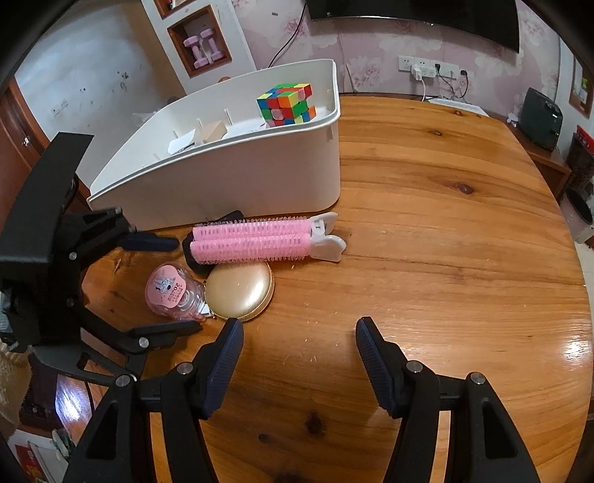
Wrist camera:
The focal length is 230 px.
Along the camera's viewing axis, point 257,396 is 128 mm out.
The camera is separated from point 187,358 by 150 mm.
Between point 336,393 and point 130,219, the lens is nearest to point 336,393.
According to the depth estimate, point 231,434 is 116 mm from the camera.
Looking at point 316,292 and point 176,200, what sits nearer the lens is point 316,292.
